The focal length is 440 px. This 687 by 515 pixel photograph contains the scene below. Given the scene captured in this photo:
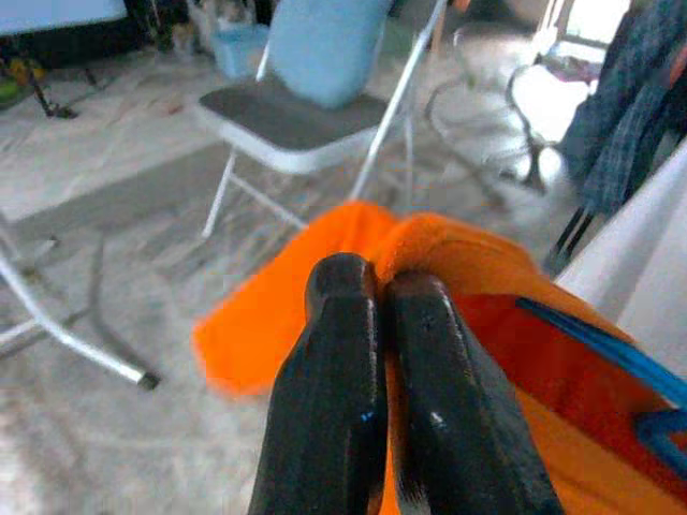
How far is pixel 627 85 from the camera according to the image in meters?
0.56

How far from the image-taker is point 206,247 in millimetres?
1153

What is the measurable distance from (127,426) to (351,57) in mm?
846

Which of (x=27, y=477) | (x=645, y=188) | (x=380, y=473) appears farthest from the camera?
(x=27, y=477)

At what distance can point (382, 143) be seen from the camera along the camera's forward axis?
89.0 centimetres

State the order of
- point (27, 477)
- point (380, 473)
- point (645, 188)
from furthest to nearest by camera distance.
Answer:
point (27, 477), point (645, 188), point (380, 473)

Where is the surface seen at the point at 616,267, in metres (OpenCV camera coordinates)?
(0.348, 0.015, 0.556)

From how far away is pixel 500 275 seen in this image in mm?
109

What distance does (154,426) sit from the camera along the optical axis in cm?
80.8

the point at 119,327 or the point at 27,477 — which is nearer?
the point at 27,477

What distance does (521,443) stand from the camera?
0.06 m

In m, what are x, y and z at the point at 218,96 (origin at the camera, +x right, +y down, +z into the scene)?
(-0.285, -0.355, 0.954)

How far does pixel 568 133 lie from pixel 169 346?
0.86 metres

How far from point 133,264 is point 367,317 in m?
1.16

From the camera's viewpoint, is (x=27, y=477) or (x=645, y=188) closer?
(x=645, y=188)

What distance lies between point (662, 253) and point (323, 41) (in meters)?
0.73

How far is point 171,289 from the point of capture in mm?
1042

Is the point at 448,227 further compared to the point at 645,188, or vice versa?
the point at 645,188

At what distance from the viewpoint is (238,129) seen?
857 millimetres

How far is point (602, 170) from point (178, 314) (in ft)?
2.87

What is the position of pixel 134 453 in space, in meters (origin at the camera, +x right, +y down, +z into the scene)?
(-0.383, 0.355, 0.773)

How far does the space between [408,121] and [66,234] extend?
94.7cm

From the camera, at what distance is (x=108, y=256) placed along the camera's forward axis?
1108 mm
